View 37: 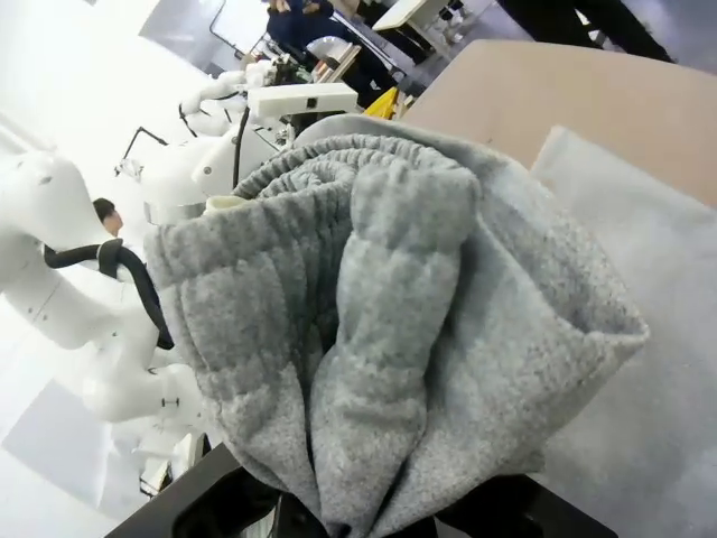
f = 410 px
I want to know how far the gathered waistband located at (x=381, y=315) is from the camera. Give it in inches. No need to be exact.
Maybe 3 inches.

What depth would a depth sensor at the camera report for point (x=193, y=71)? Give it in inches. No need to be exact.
It's roughly 129 inches from the lens.

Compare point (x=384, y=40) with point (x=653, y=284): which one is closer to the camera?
Point (x=653, y=284) is the nearer one.

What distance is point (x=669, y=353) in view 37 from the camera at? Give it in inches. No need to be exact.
About 7 inches.

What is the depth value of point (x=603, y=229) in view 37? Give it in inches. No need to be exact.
The depth is 10 inches.

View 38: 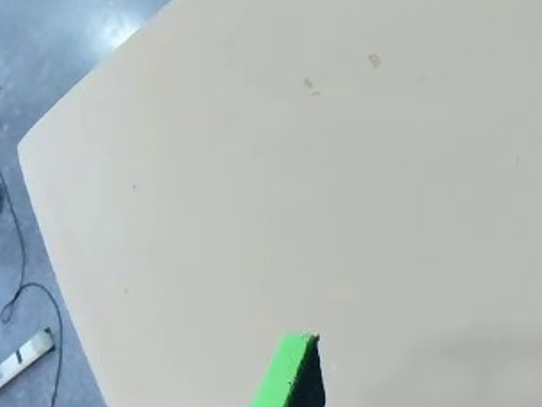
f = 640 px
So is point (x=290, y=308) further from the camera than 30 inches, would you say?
No.

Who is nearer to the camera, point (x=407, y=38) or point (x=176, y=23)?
That's point (x=407, y=38).

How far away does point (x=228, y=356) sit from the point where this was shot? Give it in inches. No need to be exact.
20 inches or so.

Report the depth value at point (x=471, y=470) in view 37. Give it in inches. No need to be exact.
Depth: 3 inches.

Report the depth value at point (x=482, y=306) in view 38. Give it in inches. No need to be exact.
Somewhere near 17 inches.

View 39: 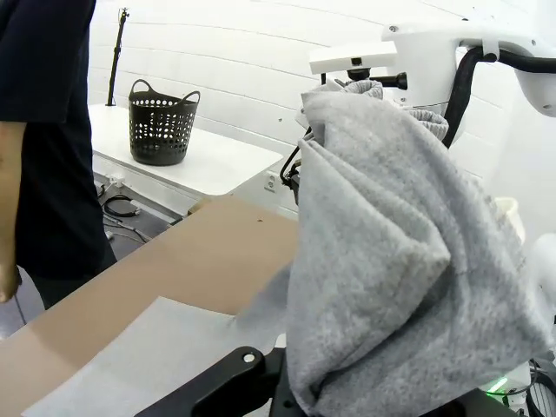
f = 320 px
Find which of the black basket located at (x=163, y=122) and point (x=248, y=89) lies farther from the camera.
Looks like point (x=248, y=89).

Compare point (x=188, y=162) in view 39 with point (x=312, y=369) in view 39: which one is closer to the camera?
Going with point (x=312, y=369) in view 39.

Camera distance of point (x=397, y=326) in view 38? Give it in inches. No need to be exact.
Somewhere near 18 inches.

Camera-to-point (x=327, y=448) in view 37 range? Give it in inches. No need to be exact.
Roughly 3 inches from the viewpoint.

